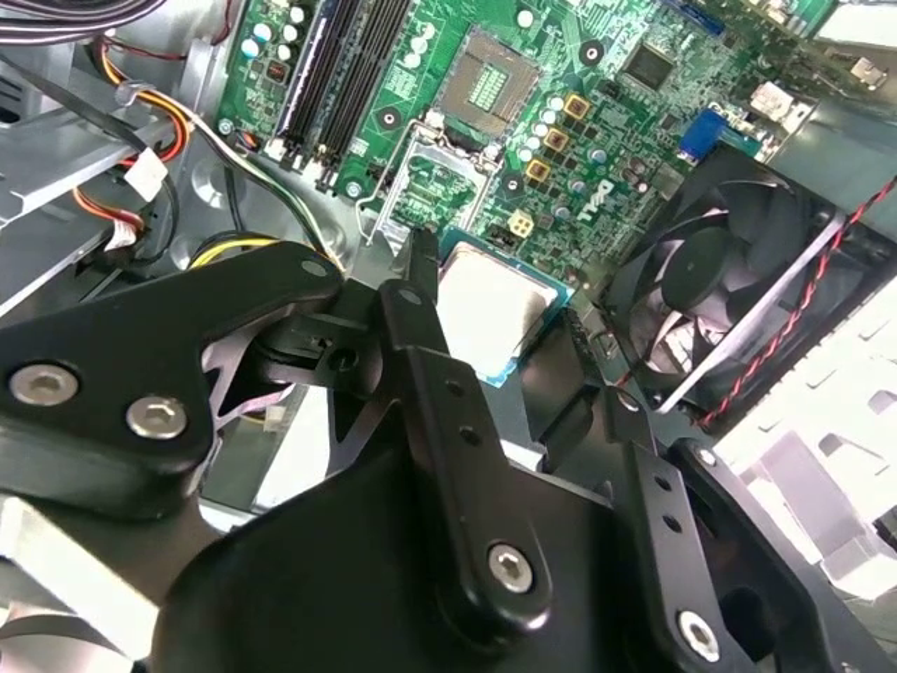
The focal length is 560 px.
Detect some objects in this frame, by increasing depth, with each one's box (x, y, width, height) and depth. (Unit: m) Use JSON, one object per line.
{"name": "metal CPU socket", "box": [437, 230, 132, 156], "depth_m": 0.147}
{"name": "black cooling fan", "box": [603, 147, 287, 265], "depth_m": 0.211}
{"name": "black RAM module", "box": [278, 0, 85, 157], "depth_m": 0.260}
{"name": "black RAM module", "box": [318, 0, 93, 170], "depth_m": 0.268}
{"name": "metal CPU socket", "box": [440, 28, 100, 109], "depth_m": 0.278}
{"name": "green motherboard", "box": [219, 0, 644, 286], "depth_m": 0.281}

